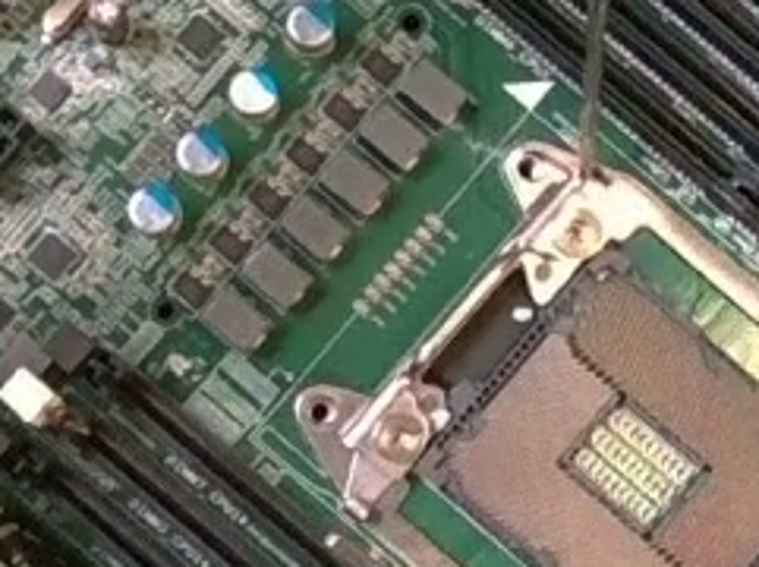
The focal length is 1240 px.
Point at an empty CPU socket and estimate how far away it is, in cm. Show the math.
Position in the image: (644, 445)
Edges: (535, 566), (718, 354)
Size in the image = √((718 − 535)² + (566 − 354)²) = 280 px
Real size ≈ 4.9 cm
Depth = focal length × real size / size in the image = 1240 × 4.9 / 280 = 21.7 cm
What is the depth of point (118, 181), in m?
0.220
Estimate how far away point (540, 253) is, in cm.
21.3
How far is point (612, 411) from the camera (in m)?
0.216
